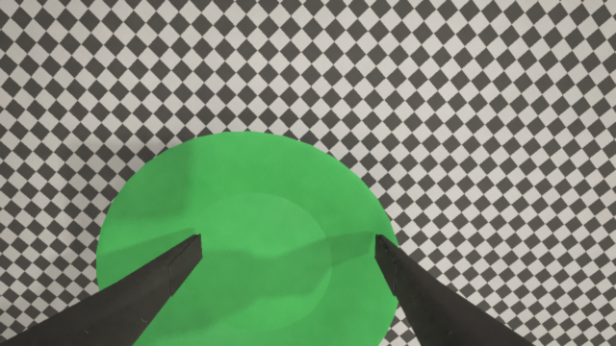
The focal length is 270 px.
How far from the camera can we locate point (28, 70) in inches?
5.70

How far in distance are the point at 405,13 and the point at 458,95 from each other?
51 mm

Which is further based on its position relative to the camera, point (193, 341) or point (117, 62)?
point (193, 341)

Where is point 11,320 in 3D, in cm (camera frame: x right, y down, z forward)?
(-18.9, 9.4, 17.4)

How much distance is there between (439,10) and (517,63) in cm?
5.1

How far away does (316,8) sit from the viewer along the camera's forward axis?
0.14m

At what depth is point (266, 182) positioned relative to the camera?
150 mm

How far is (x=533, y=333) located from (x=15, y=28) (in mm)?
349

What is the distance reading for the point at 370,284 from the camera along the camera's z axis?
6.06 inches

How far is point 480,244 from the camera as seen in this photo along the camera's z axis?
0.545 feet

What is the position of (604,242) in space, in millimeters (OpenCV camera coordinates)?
(180, 42, 166)

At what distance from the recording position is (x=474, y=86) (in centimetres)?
14.8

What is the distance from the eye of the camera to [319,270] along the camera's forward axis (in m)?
0.16

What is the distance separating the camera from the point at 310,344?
167 mm

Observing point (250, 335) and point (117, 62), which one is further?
point (250, 335)

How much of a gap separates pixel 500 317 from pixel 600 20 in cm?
17.8
